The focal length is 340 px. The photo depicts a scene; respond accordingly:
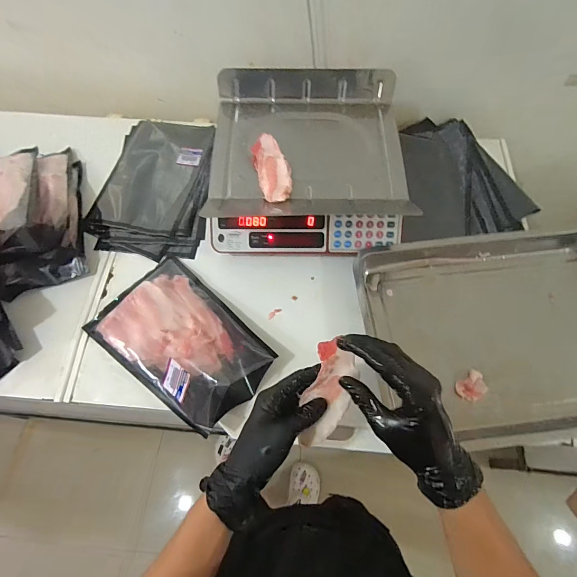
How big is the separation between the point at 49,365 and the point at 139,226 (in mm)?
299

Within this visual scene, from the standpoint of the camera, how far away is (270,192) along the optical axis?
1.895ft

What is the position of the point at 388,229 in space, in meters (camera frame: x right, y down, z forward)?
(0.181, -0.107, 0.620)

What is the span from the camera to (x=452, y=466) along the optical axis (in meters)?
0.34

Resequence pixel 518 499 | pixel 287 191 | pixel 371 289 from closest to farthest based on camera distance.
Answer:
1. pixel 287 191
2. pixel 371 289
3. pixel 518 499

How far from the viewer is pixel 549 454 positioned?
113.0 centimetres

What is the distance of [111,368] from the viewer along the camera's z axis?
0.62 metres

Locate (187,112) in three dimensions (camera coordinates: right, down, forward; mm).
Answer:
(-250, -434, 844)

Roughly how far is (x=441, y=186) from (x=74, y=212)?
30.12 inches

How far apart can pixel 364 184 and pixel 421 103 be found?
0.39m

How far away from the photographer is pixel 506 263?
25.62 inches

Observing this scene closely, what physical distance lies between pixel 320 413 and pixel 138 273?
0.44m

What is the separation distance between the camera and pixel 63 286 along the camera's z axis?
63.9 centimetres

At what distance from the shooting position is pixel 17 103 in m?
1.19

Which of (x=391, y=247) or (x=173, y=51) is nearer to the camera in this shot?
(x=391, y=247)

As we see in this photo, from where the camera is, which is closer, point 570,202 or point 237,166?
point 237,166

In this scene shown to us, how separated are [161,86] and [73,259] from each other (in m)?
0.48

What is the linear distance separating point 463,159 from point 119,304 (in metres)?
0.74

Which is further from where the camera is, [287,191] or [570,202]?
[570,202]

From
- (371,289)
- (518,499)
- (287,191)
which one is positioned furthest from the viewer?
(518,499)

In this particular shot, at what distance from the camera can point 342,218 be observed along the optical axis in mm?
612

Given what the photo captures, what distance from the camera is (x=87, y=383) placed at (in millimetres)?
586

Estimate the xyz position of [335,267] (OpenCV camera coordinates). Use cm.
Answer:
(8.6, -3.8, 62.9)
